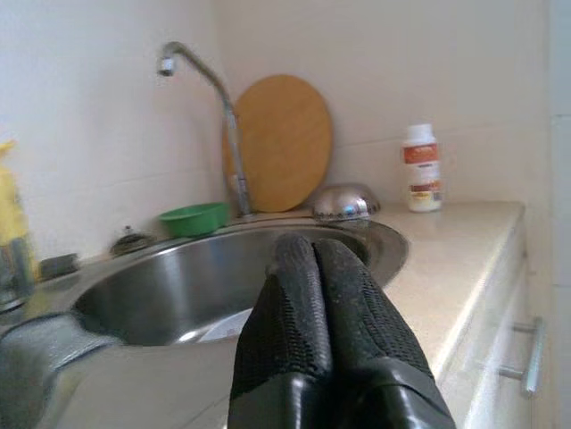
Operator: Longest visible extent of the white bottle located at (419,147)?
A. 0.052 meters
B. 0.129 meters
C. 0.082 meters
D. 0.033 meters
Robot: B
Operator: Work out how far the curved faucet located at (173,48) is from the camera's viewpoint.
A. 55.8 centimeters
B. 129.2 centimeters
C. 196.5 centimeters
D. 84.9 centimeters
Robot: A
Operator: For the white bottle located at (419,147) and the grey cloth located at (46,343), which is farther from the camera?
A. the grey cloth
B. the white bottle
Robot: B
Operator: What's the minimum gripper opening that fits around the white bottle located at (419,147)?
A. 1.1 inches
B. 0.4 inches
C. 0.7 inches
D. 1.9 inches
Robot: D
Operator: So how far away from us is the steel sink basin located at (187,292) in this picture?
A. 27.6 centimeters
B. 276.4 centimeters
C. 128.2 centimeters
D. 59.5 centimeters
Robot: D
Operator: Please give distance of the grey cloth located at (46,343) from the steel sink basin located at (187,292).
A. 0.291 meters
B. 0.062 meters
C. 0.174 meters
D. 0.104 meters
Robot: A
